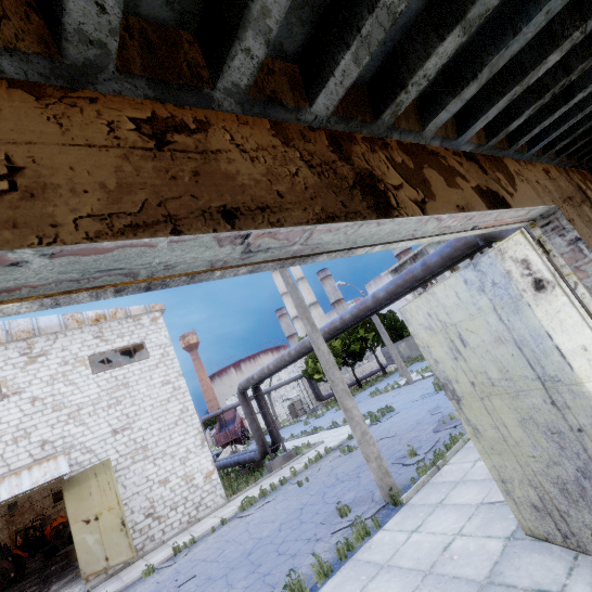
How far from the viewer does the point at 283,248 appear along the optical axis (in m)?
1.52

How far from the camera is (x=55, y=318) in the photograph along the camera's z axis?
17.2 metres

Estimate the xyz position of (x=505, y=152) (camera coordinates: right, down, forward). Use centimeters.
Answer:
(202, -139, 339)

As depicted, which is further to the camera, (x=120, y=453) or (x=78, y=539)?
(x=120, y=453)

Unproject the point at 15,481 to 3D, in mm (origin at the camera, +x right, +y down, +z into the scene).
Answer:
(-11068, 7321, 13501)

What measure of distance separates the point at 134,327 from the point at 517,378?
19.0m

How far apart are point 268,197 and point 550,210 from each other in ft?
11.9

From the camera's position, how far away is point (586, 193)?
477 centimetres

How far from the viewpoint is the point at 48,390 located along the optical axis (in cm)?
1600

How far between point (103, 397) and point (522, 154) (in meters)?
19.1

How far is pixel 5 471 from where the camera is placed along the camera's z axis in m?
14.1

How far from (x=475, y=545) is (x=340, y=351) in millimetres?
40436

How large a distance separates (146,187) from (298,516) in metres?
12.4

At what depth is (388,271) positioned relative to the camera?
3401 centimetres

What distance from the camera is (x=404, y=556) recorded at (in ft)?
21.5

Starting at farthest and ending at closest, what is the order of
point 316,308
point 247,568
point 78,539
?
point 316,308, point 78,539, point 247,568

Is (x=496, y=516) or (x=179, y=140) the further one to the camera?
(x=496, y=516)

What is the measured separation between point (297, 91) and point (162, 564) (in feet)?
51.8

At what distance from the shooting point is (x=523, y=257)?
398cm

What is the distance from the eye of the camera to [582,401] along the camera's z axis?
3.96 m

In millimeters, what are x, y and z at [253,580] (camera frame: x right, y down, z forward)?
(-1018, 6679, 8303)

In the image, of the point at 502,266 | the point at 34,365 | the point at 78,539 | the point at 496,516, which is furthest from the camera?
the point at 34,365

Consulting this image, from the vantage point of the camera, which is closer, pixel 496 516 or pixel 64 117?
pixel 64 117
